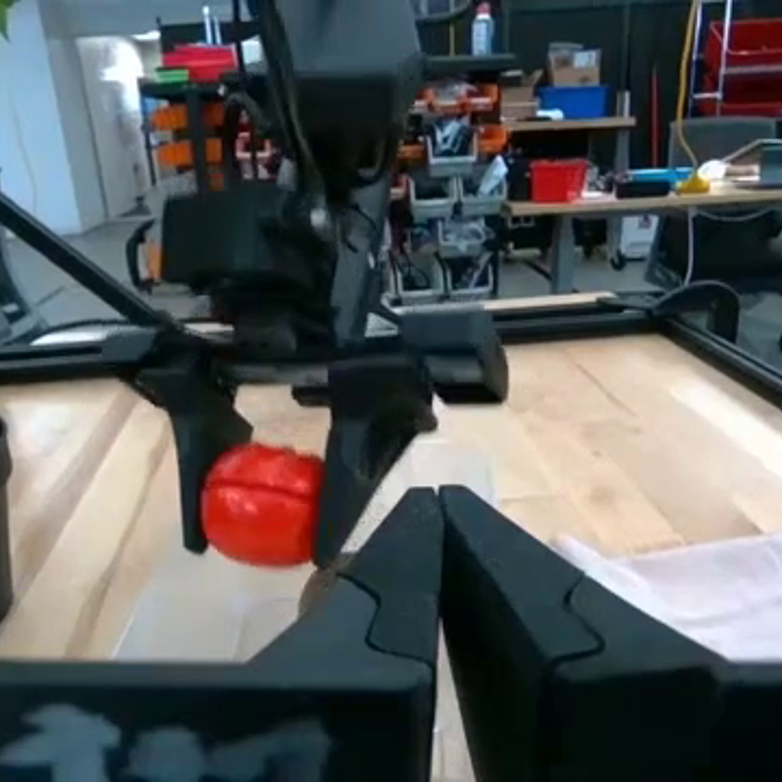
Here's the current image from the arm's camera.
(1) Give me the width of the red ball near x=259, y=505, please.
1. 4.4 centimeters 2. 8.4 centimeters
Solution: 1. 4.4 centimeters
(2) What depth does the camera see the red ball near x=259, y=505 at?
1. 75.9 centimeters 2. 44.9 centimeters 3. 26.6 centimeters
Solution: 3. 26.6 centimeters
